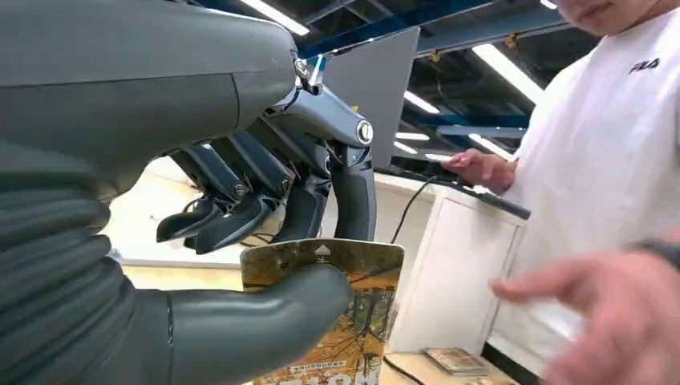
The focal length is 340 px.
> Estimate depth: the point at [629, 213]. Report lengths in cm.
Depth: 47.6 centimeters.
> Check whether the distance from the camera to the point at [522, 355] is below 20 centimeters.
no
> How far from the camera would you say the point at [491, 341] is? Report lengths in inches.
Approximately 23.3 inches.
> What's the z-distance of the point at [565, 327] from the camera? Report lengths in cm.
Maybe 50.6 centimeters.
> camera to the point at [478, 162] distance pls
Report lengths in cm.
That's 62.4 centimeters.
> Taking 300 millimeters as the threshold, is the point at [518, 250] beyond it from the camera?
yes
